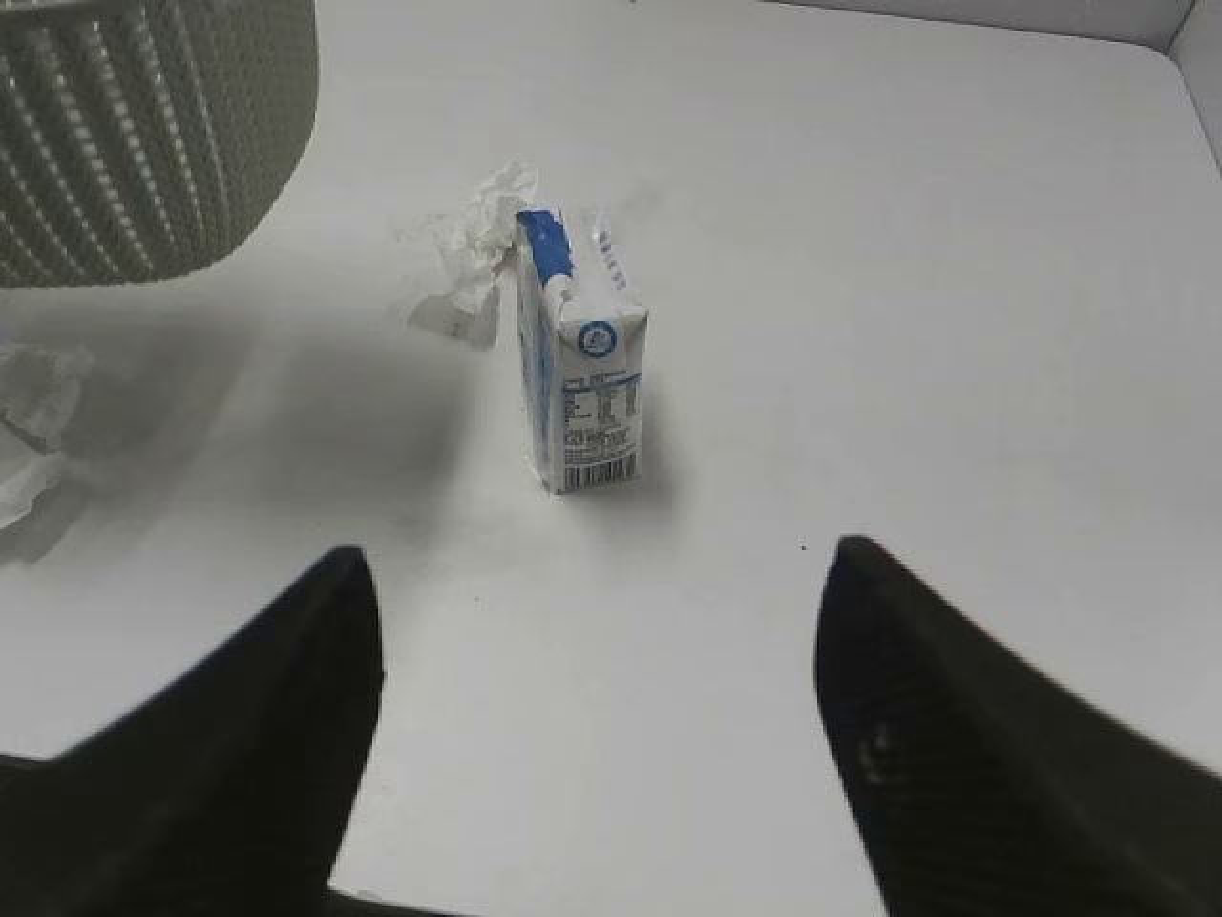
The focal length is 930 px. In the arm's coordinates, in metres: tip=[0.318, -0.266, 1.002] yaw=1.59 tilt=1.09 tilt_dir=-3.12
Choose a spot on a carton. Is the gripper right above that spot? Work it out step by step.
Carton: pixel (581, 354)
Spot straight below the gripper: below the picture
Offset right in the picture ≈ -0.006 m
Offset up in the picture ≈ 0.162 m
Picture right, in the arm's axes = (cos(yaw), sin(yaw)) = (cos(1.59), sin(1.59)) = (-0.019, 1.000)
Picture up, in the arm's axes = (-sin(yaw), cos(yaw)) = (-1.000, -0.019)
Move = offset right × picture right + offset up × picture up = -0.006 × (-0.019, 1.000) + 0.162 × (-1.000, -0.019) = (-0.162, -0.009) m
Goal = tip + move = (0.318, -0.266) + (-0.162, -0.009) = (0.156, -0.275) m
Distance to move = √((-0.162)² + (-0.009)²) = 0.162 m
Lined up (within 0.02 m)? 0.162 ≥ 0.02, so no
